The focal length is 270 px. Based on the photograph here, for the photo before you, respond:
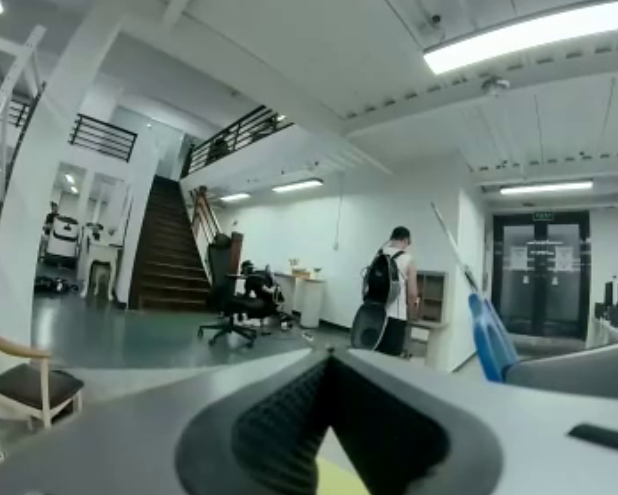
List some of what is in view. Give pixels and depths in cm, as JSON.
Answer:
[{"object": "dark staircase", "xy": [166, 246], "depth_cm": 412.9}]

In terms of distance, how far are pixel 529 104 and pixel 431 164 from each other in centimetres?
149.3

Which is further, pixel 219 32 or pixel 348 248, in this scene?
pixel 348 248

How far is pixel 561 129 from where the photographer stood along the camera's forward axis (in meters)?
1.93

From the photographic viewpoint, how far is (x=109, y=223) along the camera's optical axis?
157.21 inches

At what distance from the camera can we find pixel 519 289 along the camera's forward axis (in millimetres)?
4158

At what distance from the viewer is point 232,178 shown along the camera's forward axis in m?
4.77

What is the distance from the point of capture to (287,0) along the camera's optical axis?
1312 millimetres

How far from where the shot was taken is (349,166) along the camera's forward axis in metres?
4.08

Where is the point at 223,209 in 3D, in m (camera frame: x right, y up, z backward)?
(-1.722, 0.751, -5.222)

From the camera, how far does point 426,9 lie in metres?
1.19

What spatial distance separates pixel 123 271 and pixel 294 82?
2980 mm

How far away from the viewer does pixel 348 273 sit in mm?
3920

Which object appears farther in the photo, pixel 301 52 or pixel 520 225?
pixel 520 225

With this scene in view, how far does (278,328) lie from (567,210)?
211.06 inches

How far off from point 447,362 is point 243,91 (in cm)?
344.7

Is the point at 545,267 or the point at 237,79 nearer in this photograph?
the point at 237,79

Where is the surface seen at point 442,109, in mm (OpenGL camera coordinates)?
(1123, 1151, -1911)
